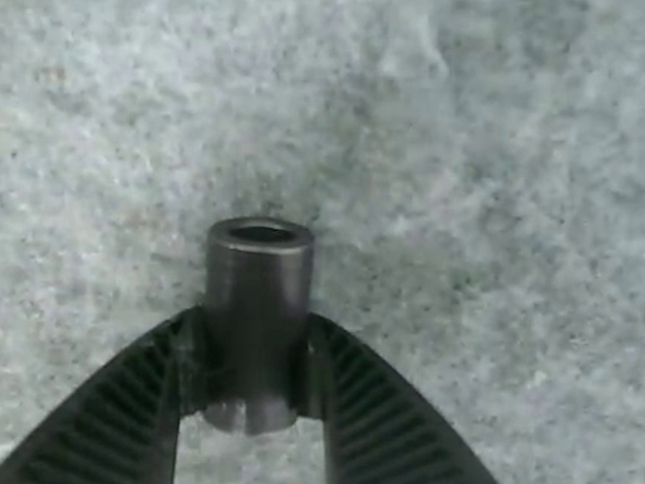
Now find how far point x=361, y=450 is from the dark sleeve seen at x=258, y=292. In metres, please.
0.032 metres.

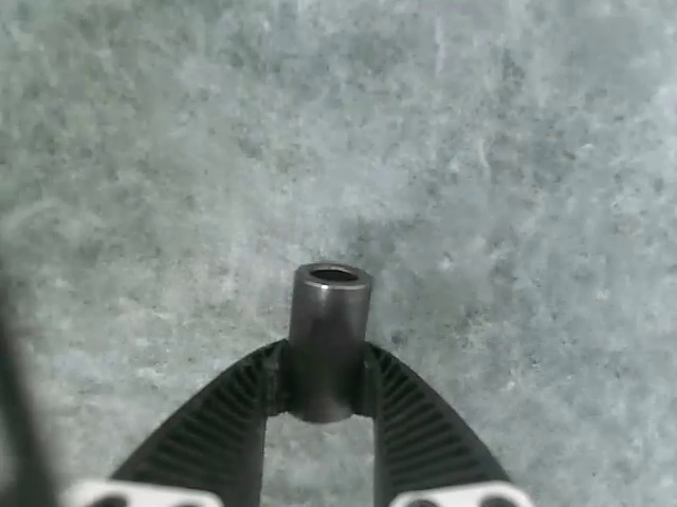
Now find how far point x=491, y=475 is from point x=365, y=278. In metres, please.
0.053 metres.

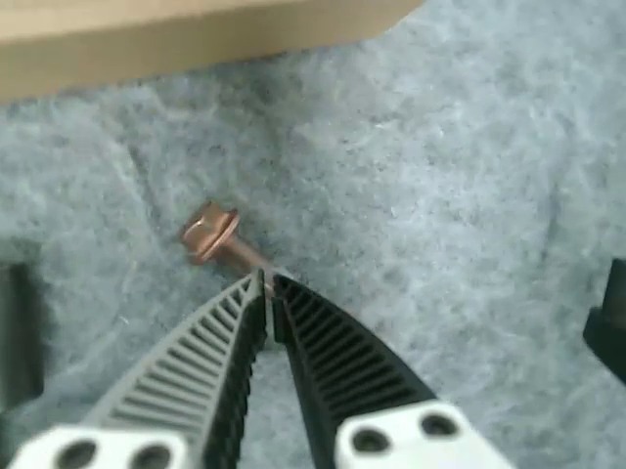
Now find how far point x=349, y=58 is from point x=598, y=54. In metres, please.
0.100 metres.

